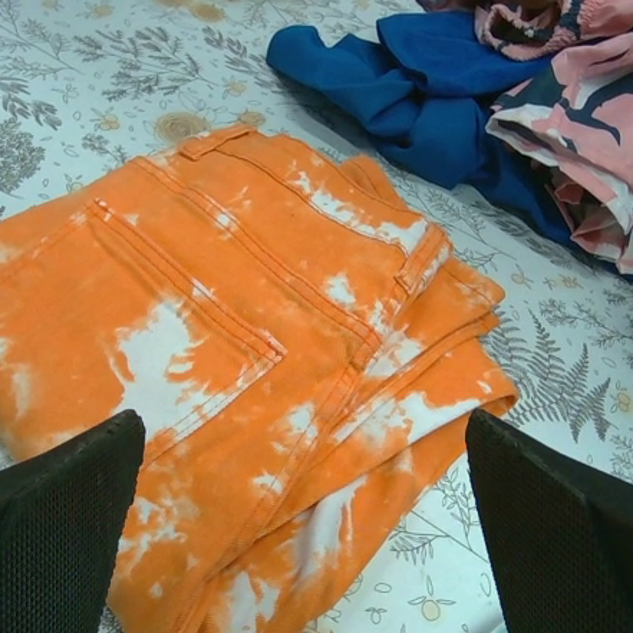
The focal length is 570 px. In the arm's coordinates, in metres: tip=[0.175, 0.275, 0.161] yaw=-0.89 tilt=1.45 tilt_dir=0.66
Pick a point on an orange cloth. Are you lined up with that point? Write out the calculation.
Orange cloth: pixel (244, 290)
Where the gripper would land, going straight down: (259, 538)
Error right in the picture ≈ -0.014 m
Error up in the picture ≈ 0.129 m
Picture right, in the arm's axes = (cos(yaw), sin(yaw)) = (cos(-0.89), sin(-0.89)) = (0.629, -0.777)
Picture up, in the arm's axes = (-sin(yaw), cos(yaw)) = (0.777, 0.629)
Move = error right * picture right + error up * picture up = -0.014 * (0.629, -0.777) + 0.129 * (0.777, 0.629) = (0.091, 0.092) m
New position = tip + move = (0.175, 0.275) + (0.091, 0.092) = (0.266, 0.367) m
Distance to move = sqrt(0.091^2 + 0.092^2) = 0.129 m
Lined up (within 0.02 m)? 0.129 >= 0.02, so no
